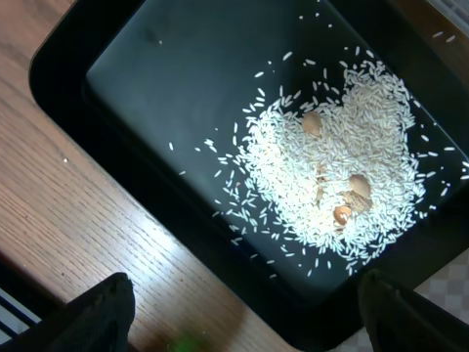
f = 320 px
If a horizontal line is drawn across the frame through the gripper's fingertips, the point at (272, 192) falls above it.
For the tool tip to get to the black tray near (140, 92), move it 0.074 meters left, 0.026 meters up and 0.161 meters forward.
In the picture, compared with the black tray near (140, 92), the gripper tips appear lower.
